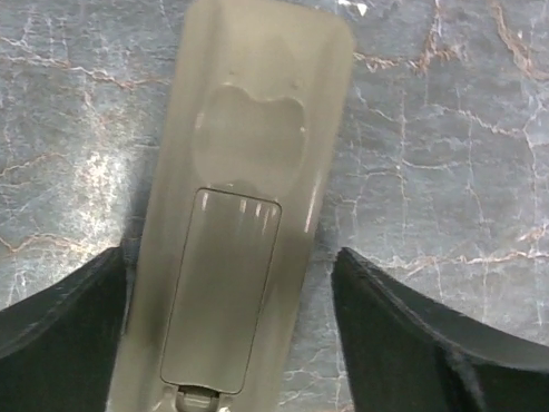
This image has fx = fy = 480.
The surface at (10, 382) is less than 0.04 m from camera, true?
no
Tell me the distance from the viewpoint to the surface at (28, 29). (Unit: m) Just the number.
0.140
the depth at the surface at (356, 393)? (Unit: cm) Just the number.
12.4
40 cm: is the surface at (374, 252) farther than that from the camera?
no
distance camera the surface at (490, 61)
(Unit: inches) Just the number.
6.2
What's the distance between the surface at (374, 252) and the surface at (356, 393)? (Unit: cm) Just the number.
5.0
